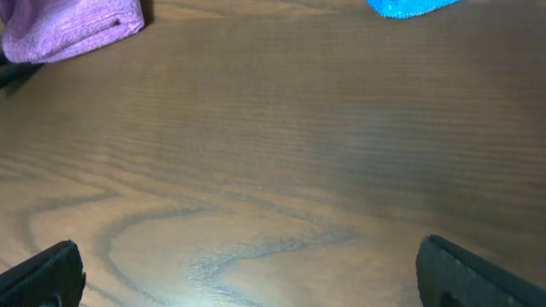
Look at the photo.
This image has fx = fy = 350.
**Question:** Is the spot at pixel column 22, row 5 nearer to the point the photo was taken from than the spot at pixel column 330, row 82? (Y/N)
**Answer:** N

**Question:** How far off is the spot at pixel column 302, row 217 from whoever took this picture?
**Answer:** The depth is 24.5cm.

**Question:** What's the as-the-crow-flies distance from the spot at pixel column 330, row 82 to the spot at pixel column 22, row 5?
**Answer:** It's about 33.1cm.

**Question:** So which is further, the spot at pixel column 265, row 263 or the spot at pixel column 452, row 286?
**Answer:** The spot at pixel column 265, row 263 is more distant.

**Question:** What's the distance to the spot at pixel column 399, row 90 from the camera position?
**Answer:** 25.9cm or so.

